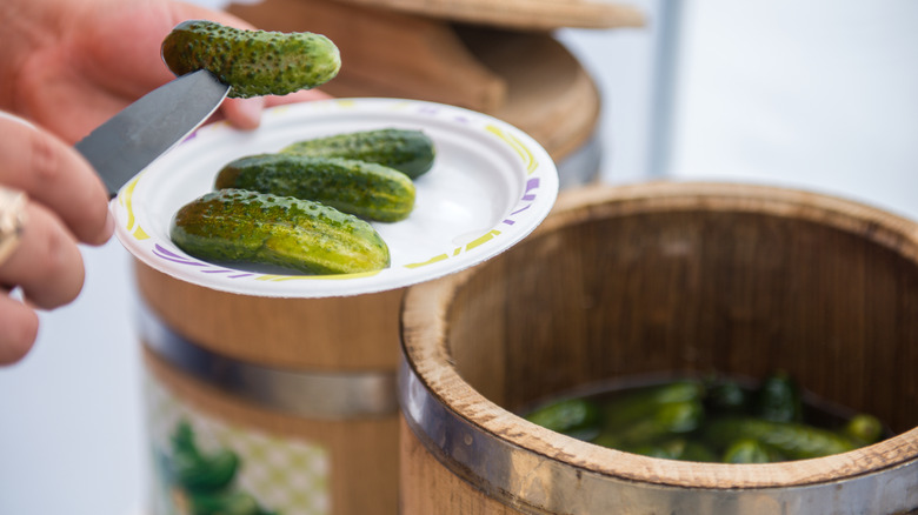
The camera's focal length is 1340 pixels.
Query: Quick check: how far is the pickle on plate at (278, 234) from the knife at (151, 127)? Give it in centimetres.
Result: 6.6 centimetres.
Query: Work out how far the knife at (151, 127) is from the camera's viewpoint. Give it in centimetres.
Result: 49.0 centimetres.
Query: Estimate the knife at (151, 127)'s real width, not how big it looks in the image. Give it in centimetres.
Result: 2.1 centimetres.
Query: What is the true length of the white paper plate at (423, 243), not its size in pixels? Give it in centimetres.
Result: 18.6 centimetres.
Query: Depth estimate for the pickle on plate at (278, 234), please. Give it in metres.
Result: 0.524 metres.
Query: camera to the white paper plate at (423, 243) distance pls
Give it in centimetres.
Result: 53.8 centimetres.
